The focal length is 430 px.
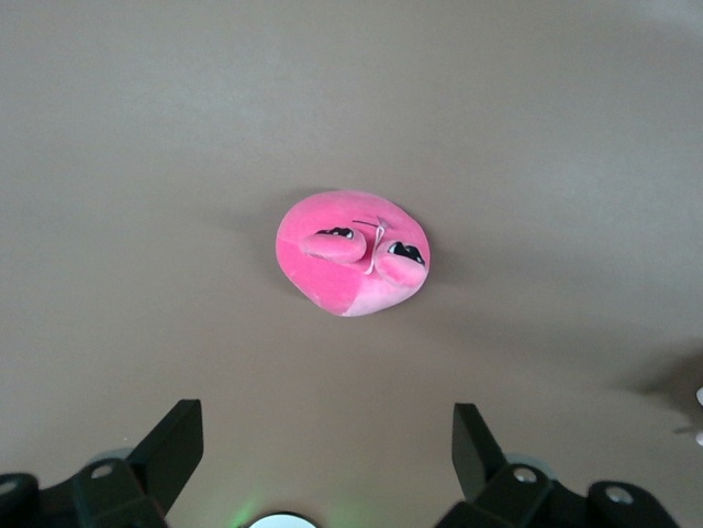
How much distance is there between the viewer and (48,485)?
0.69m

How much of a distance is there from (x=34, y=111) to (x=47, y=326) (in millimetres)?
302

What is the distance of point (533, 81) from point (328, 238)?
34.1 cm

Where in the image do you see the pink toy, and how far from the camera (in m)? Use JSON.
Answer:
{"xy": [352, 264], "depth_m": 0.438}

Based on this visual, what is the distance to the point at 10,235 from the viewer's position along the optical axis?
0.60 meters

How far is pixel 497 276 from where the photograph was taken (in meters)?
0.58

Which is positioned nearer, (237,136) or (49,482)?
(237,136)

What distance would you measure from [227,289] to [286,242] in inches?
6.15

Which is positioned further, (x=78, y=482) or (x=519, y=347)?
(x=519, y=347)

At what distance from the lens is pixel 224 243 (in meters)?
0.59

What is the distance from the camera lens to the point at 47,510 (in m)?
0.10

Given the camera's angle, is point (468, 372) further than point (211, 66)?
Yes

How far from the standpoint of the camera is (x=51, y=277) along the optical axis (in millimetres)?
609

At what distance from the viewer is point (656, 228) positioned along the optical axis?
55.9cm

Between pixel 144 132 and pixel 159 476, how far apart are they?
545 millimetres

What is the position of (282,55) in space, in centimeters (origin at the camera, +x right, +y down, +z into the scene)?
(-9.0, -26.6, 52.9)

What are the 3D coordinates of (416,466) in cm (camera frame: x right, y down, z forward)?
(9.6, 30.6, 65.5)

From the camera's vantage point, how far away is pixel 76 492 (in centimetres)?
9.8
